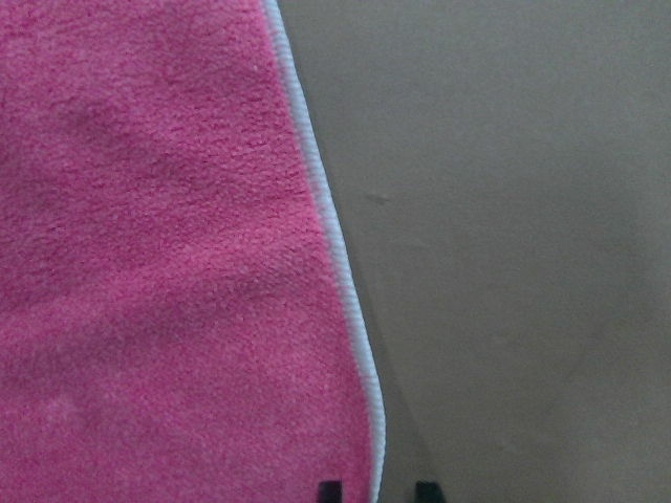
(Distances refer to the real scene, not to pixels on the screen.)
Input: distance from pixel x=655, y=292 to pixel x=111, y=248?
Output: 18.8 centimeters
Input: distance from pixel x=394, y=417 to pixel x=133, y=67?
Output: 15.6 centimeters
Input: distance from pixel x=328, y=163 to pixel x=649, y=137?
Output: 10.6 centimeters
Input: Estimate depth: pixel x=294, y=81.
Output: 17.1 centimeters
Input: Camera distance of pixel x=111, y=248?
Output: 17.7 centimeters
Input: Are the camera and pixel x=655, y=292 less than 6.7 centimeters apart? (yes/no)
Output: no
